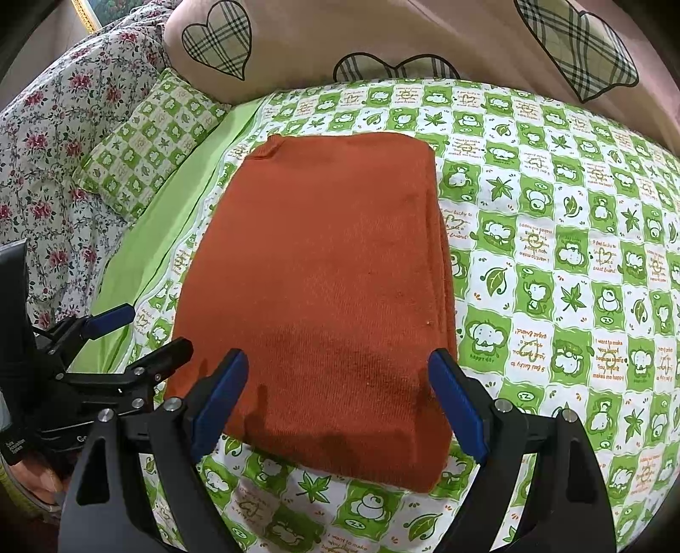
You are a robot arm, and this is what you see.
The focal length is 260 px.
[request] Checking: how far is the bedspread at (552, 264) from my camera right now, in m?
[reply] 0.174
[request] Which is closer to where the photo was taken from, point (207, 79) or point (485, 272)?
[reply] point (485, 272)
[request] Estimate the distance from the camera to point (200, 193). [m]
[reply] 0.371
[request] What's the depth to point (221, 172), in m?
[reply] 0.357
[request] the depth at point (230, 183), in m?
[reply] 0.293
